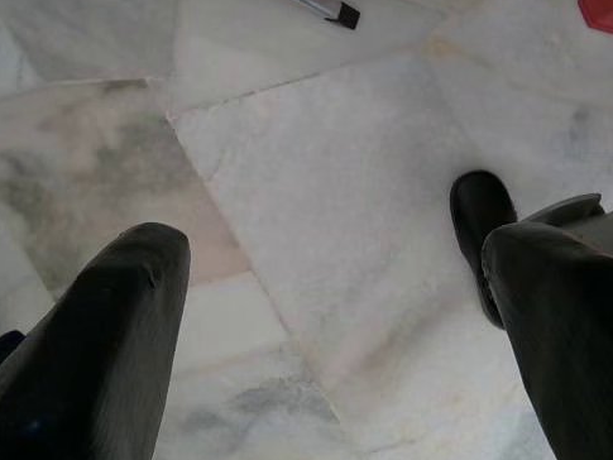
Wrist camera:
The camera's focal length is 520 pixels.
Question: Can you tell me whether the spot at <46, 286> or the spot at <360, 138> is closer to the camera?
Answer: the spot at <360, 138>

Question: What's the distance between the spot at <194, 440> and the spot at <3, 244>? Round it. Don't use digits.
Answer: forty-one centimetres

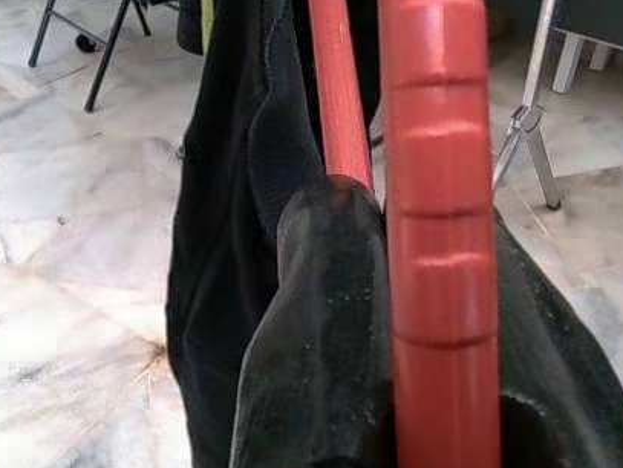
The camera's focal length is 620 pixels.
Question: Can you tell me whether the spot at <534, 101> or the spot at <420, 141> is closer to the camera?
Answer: the spot at <420, 141>

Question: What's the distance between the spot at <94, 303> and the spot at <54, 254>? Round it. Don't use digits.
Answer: eighteen centimetres

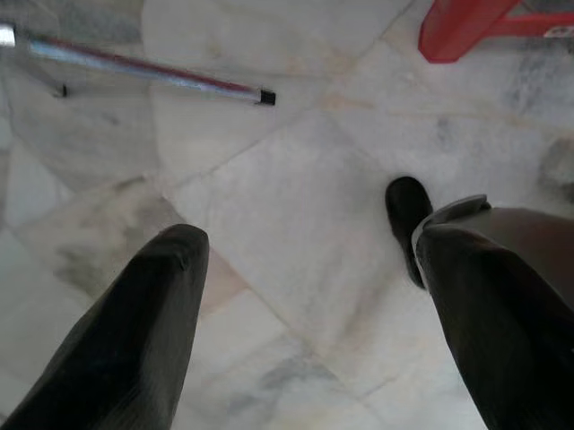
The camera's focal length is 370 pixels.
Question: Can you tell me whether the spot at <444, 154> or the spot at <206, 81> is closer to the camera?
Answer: the spot at <206, 81>

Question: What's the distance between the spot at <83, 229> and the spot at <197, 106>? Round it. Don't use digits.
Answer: thirty-four centimetres

